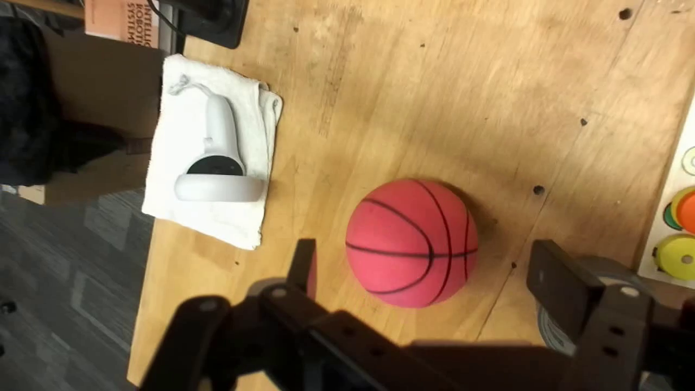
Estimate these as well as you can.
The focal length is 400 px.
Roughly how much farther back than the ball located at column 412, row 243 is the point at column 132, row 19?
A) 35.8 in B) 17.9 in C) 12.7 in D) 25.3 in
Answer: D)
Roughly how much farther back than the point at column 649, row 279 is the point at column 9, row 206?
A) 66.4 in B) 31.8 in C) 15.2 in D) 7.3 in
Answer: A)
Roughly how much farther back than the point at column 355, row 88 is the point at column 145, row 300?
A) 7.1 in B) 32.9 in C) 71.1 in D) 15.2 in
Answer: A)
Under 7 in from the camera, the point at column 461, row 310?
A) Yes B) No
Answer: B)
